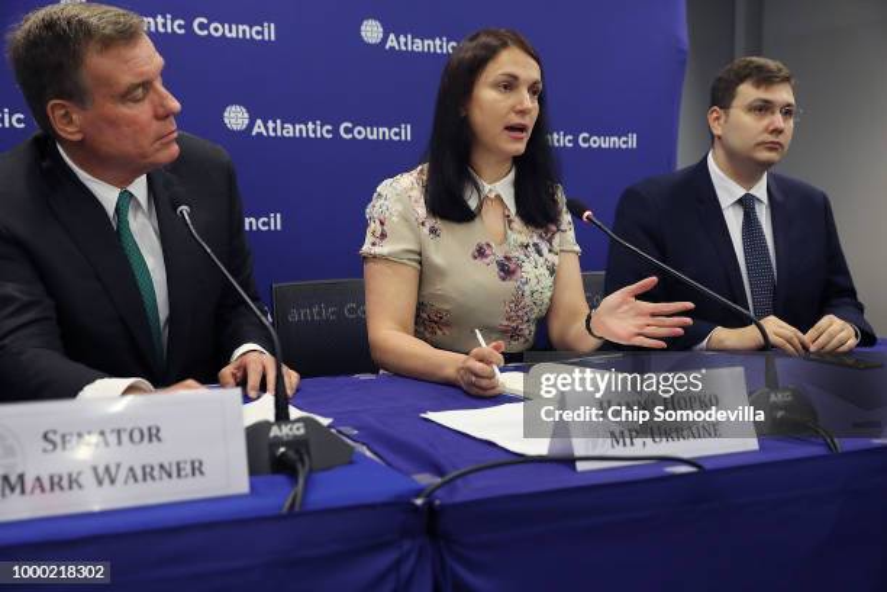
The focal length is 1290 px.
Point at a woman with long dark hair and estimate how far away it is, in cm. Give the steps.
Location: (486, 235)
Edges: (474, 35), (497, 392)
Span in pixels = √((497 - 474)² + (392 - 35)²) = 358 px
Real span ≈ 66.3 cm
Distance from the camera = focal length × real span / span in pixels = 1290 × 66.3 / 358 = 238.9 cm
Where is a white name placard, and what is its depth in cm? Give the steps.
Location: (652, 417)
Edges: (531, 417), (757, 414)
Span in pixels = √((757 - 531)² + (417 - 414)²) = 226 px
Real span ≈ 27.7 cm
Distance from the camera = focal length × real span / span in pixels = 1290 × 27.7 / 226 = 158.1 cm
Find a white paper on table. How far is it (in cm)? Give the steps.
Location: (493, 427)
Edges: (422, 414), (548, 441)
Span in pixels = √((548 - 422)² + (441 - 414)²) = 129 px
Real span ≈ 17.3 cm
Distance from the camera = focal length × real span / span in pixels = 1290 × 17.3 / 129 = 173.0 cm
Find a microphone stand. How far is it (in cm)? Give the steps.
Location: (280, 434)
Edges: (184, 205), (300, 504)
Span in pixels = √((300 - 184)² + (504 - 205)²) = 321 px
Real span ≈ 37.7 cm
Distance from the camera = focal length × real span / span in pixels = 1290 × 37.7 / 321 = 151.5 cm
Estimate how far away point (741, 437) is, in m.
1.604
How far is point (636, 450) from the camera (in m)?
1.548
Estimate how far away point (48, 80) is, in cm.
203.8
